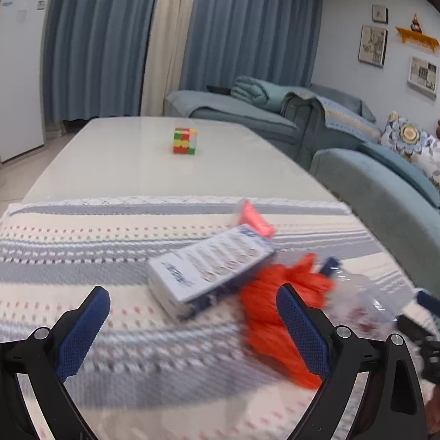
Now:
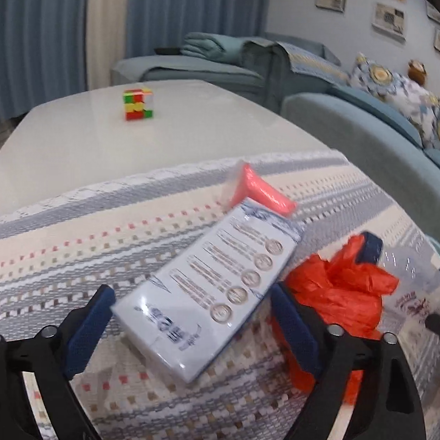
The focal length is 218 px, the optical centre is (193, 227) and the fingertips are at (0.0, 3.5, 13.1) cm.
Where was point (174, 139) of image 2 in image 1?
[207, 176]
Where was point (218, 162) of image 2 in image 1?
[237, 198]
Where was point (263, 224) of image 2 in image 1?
[248, 239]
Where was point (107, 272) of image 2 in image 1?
[142, 250]
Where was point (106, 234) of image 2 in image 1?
[146, 229]
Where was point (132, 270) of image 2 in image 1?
[161, 252]
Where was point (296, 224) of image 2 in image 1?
[278, 246]
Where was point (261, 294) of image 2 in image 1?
[236, 273]
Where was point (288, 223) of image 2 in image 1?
[268, 242]
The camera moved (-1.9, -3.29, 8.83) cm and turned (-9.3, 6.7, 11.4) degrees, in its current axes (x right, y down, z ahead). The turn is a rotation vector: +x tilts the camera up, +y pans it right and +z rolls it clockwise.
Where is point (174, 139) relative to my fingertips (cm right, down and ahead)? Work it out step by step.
In image 1: (207, 176)
Lens distortion: small
With the camera's turn undone = (207, 176) rotated by (9.3, -6.7, -11.4) degrees = (167, 138)
Disparity in x = 167 - 174 = -7 px, too small to triangulate
Estimated depth: about 32.2 cm
Right of the camera: about -3.0 cm
Down from the camera: about -13.9 cm
From the fingertips = (right, down, depth) - fingertips = (-3.0, -13.9, 32.2) - (0.0, 3.5, 13.1) = (-3.0, -17.4, 19.1) cm
If I closed now, would that point be between the fingertips? no
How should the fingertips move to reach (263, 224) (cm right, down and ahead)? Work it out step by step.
In image 1: (248, 239)
Lens distortion: small
With the camera's turn undone = (248, 239) rotated by (9.3, -6.7, -11.4) degrees = (220, 195)
Disparity in x = 220 - 263 = -43 px
Pixels from centre = 220 - 193 = 27 px
Depth = (focal length * move right - pixels from centre * move ahead) / disparity = (218 * (-1.9) - 27 * 8.83) / (-43) = (-414.2 - 238.41) / (-43) = -652.61 / (-43) = 15.2 cm
Right of the camera = (x - centre x) * depth / focal length = (263 - 193) * 15.2 / 218 = 4.9 cm
Down from the camera = (y - centre y) * depth / focal length = (224 - 227) * 15.2 / 218 = -0.2 cm
From the fingertips = (right, down, depth) - fingertips = (4.9, -0.2, 15.2) - (0.0, 3.5, 13.1) = (4.9, -3.7, 2.1) cm
If I closed now, would that point be between the fingertips? no
